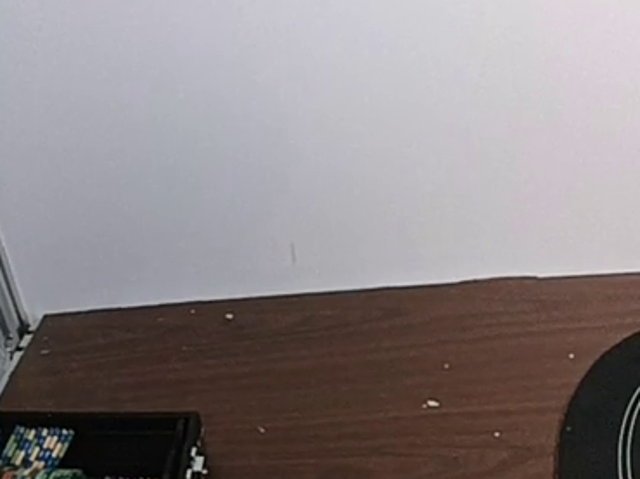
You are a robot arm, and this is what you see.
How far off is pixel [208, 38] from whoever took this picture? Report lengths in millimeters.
480

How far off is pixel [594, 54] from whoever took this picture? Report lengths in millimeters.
494

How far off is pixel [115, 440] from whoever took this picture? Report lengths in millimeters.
366

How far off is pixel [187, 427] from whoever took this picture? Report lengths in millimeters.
356

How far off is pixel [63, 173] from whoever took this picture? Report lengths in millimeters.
524

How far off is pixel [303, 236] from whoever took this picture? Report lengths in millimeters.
564

